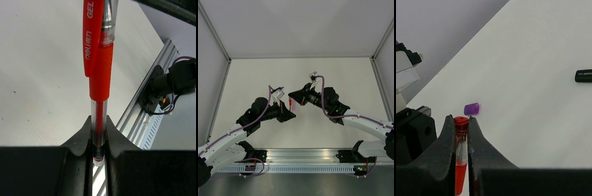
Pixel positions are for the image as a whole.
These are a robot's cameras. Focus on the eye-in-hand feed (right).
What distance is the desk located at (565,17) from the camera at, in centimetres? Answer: 54.8cm.
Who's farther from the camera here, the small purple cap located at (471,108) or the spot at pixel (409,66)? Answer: The small purple cap located at (471,108).
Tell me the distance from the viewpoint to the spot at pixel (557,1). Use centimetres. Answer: 59.1cm.
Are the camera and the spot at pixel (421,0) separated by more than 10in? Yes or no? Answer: Yes.
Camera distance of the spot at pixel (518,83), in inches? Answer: 20.1in.
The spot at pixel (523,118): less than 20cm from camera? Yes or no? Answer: No.
